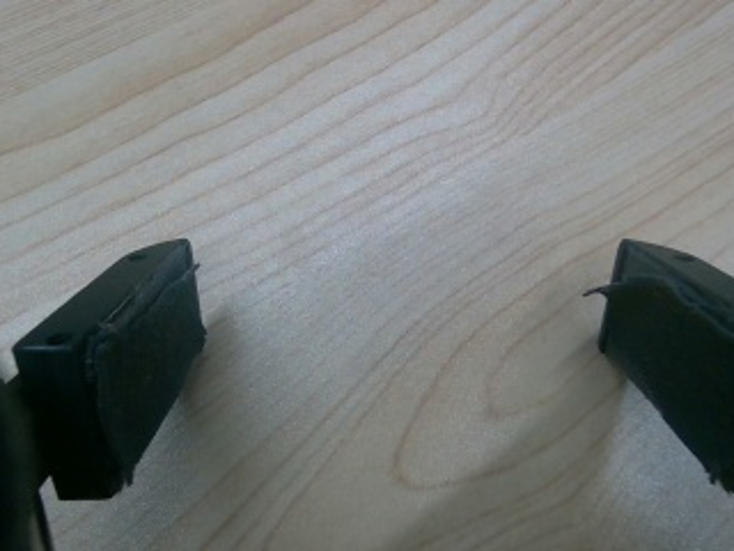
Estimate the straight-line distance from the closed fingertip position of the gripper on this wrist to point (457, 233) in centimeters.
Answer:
1.6

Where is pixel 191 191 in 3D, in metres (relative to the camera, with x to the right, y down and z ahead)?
(-0.041, -0.020, 0.117)

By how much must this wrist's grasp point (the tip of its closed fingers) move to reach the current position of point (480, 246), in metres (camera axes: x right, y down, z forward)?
(0.016, -0.008, 0.000)

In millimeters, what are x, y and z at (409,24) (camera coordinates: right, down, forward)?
(12, -71, 141)

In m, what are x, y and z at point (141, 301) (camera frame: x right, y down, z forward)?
(-0.031, 0.004, 0.068)

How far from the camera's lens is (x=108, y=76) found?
5.19 inches

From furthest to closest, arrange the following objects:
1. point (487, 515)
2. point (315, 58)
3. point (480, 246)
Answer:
1. point (315, 58)
2. point (480, 246)
3. point (487, 515)

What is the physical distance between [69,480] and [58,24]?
13.5 cm

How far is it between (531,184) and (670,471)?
0.218 feet

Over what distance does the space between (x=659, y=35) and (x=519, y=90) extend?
48 millimetres

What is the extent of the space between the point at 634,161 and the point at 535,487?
8.2cm

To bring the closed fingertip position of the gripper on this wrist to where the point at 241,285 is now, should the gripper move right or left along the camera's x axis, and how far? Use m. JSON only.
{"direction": "left", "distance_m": 0.036}

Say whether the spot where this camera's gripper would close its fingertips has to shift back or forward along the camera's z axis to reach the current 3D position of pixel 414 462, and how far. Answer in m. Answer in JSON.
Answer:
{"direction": "back", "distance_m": 0.019}

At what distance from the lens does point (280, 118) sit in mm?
127

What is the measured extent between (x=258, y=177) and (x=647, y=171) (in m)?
0.095

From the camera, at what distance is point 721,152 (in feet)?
0.406

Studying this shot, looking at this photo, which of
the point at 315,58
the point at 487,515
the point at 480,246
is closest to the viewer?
the point at 487,515

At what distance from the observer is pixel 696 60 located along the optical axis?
13.7 cm

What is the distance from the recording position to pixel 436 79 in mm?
133

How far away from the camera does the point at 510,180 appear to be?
11.9cm

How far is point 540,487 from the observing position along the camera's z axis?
0.091 meters

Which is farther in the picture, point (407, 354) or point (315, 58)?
point (315, 58)

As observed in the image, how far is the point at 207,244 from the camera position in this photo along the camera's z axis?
11.1 cm

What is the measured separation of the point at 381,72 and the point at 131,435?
108 millimetres

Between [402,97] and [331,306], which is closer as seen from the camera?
[331,306]

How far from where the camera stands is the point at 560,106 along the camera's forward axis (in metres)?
0.129

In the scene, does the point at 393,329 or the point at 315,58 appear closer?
the point at 393,329
